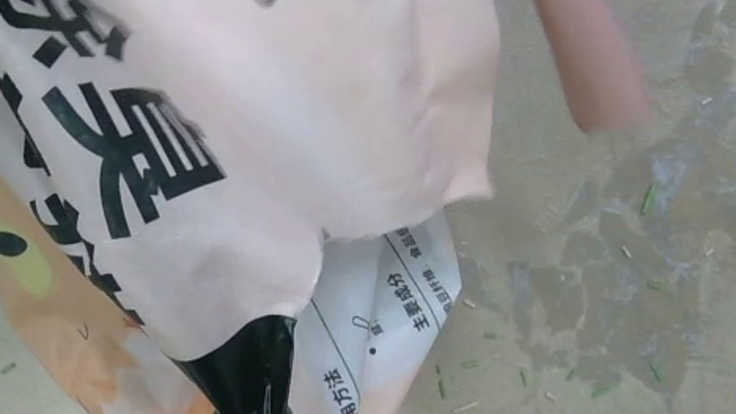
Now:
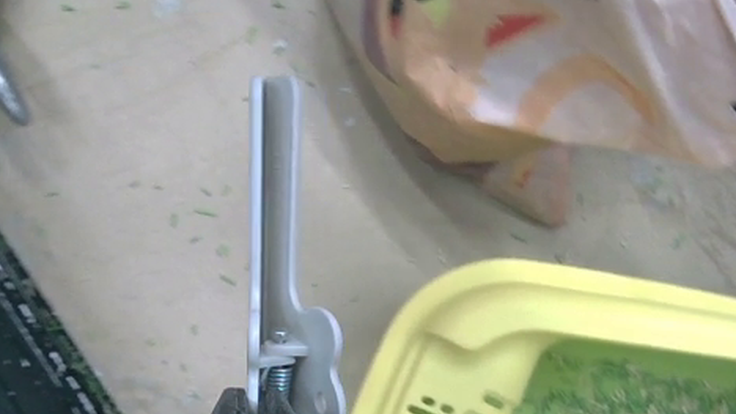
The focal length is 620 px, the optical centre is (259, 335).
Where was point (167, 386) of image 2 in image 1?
out of view
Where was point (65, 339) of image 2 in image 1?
out of view
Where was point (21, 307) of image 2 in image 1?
out of view
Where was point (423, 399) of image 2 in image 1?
out of view
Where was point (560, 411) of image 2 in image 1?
out of view
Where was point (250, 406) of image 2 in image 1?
moved
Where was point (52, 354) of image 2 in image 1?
out of view
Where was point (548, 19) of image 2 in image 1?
out of view
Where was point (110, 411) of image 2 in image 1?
out of view
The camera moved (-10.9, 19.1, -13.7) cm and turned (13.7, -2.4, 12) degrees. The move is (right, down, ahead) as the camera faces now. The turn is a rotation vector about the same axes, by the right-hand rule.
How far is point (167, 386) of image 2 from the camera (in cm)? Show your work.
In image 1: out of view, so can't triangulate
Estimated depth: about 39.6 cm
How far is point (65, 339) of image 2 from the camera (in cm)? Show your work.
In image 1: out of view, so can't triangulate
Estimated depth: about 40.4 cm
